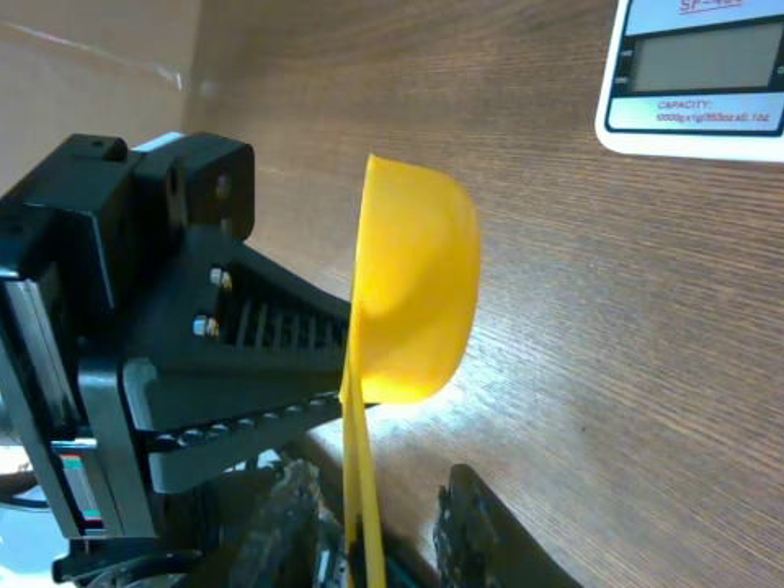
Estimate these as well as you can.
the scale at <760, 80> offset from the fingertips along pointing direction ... 5 in
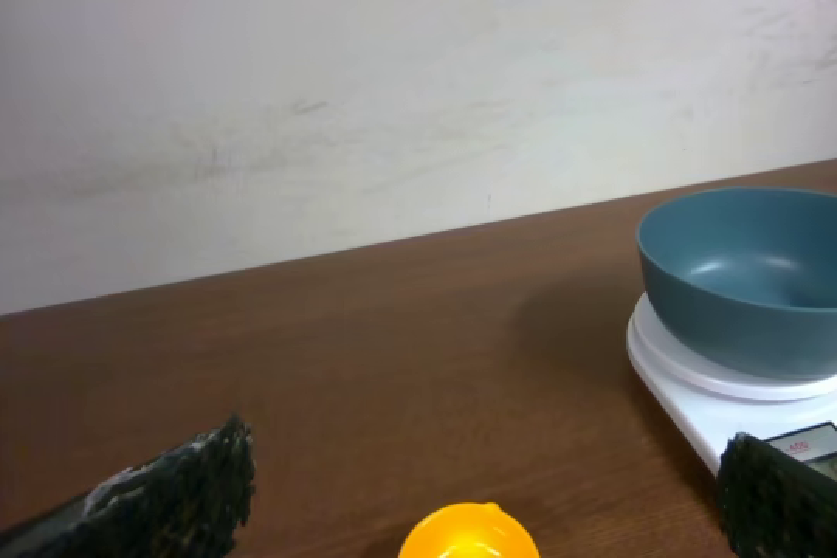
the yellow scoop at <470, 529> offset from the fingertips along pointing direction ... 4 in
